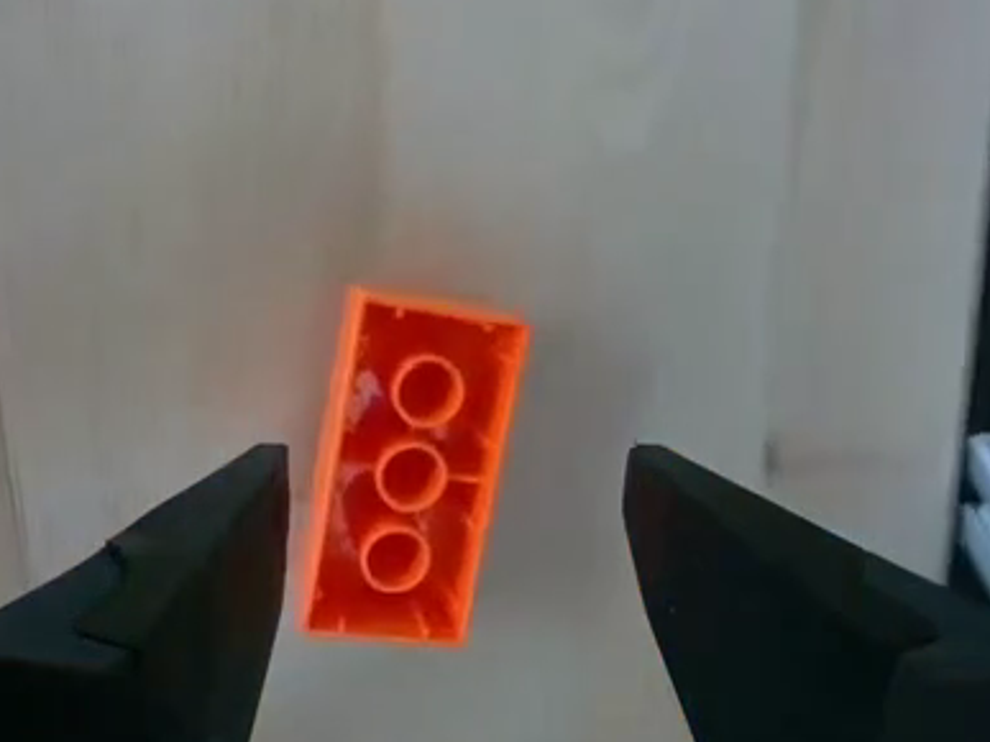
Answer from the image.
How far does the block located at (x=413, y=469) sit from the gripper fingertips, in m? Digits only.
0.044
